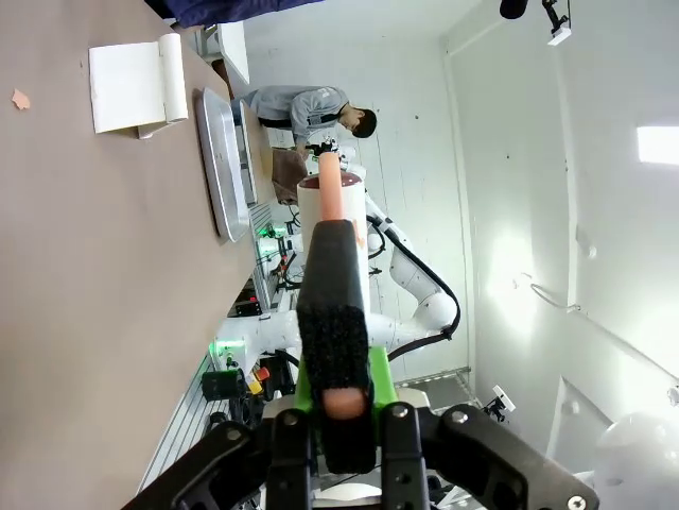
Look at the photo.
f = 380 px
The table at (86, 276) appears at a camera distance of 0.31 meters.
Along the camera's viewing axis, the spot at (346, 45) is 3.56 meters out.
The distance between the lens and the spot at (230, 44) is 1.26 meters.
